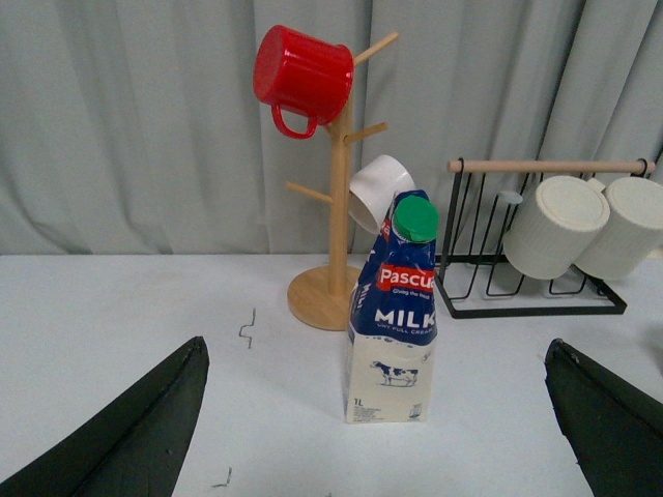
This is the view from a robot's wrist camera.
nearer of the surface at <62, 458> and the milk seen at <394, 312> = surface at <62, 458>
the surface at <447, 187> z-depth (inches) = 22.3
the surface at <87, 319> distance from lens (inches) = 19.7
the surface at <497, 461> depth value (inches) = 13.8
